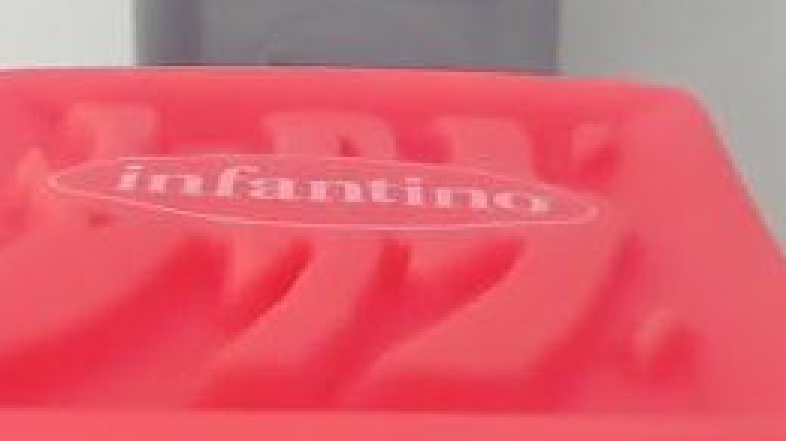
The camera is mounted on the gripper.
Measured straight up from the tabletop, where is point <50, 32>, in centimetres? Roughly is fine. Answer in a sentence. It's 0cm up.
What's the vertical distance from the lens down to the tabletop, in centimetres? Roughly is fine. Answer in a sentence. The camera is at 24cm.
